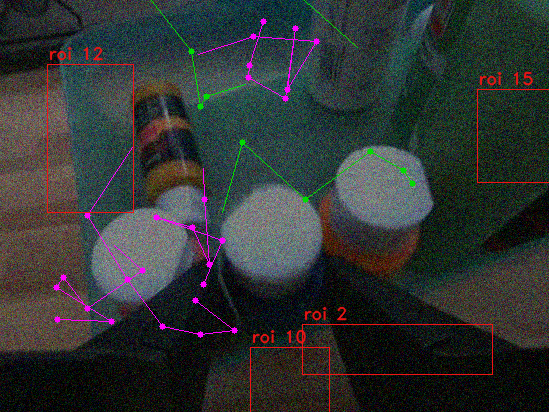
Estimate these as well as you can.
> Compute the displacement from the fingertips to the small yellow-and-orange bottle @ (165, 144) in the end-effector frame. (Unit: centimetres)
Left 5 cm / up 2 cm / forward 10 cm
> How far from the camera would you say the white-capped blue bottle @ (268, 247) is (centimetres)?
About 9 cm
